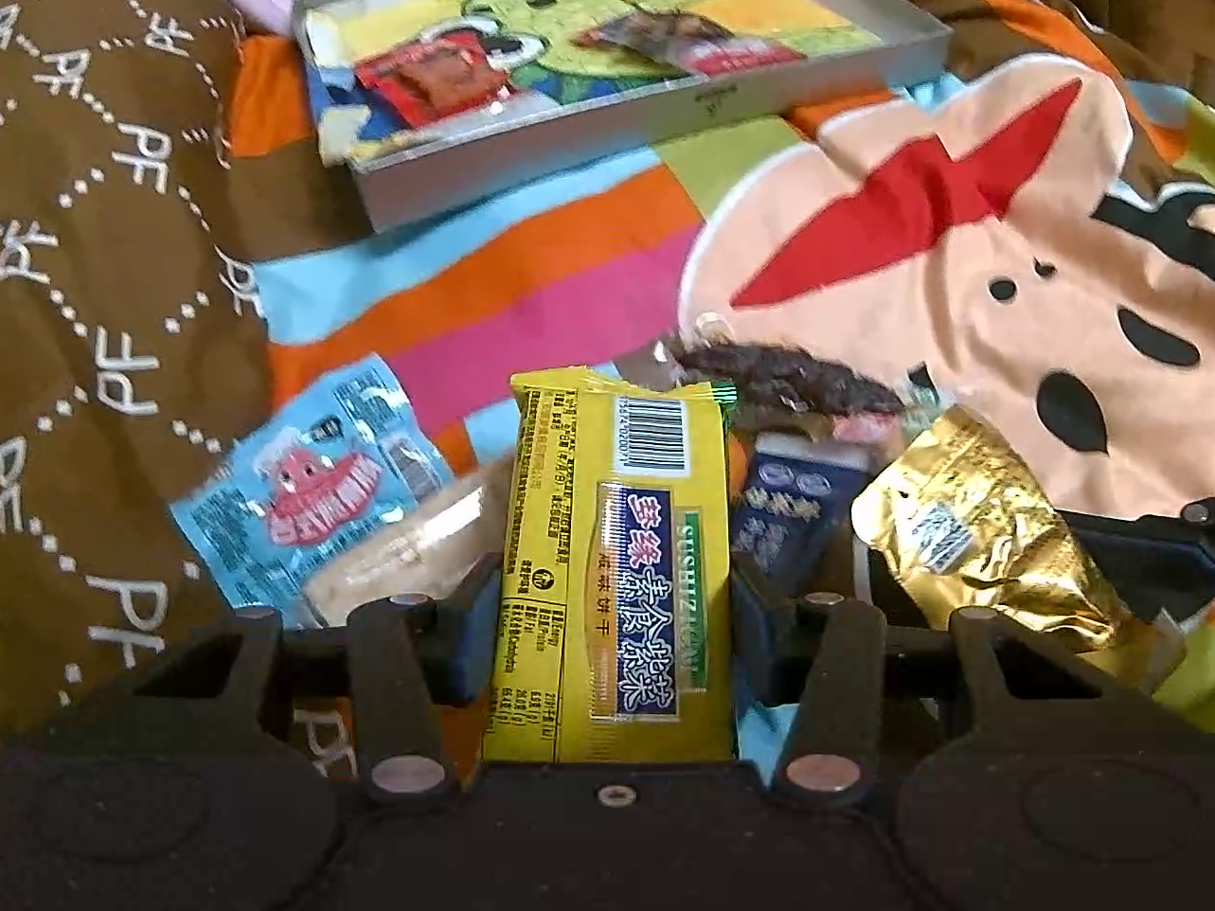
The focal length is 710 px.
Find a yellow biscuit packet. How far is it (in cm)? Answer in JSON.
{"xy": [611, 664], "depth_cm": 13.0}
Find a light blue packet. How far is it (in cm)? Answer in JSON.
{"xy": [343, 463], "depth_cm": 21.6}
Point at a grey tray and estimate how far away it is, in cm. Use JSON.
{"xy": [437, 176], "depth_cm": 27.5}
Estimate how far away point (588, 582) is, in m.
0.140
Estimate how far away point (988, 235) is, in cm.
30.4
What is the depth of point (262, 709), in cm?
6.9
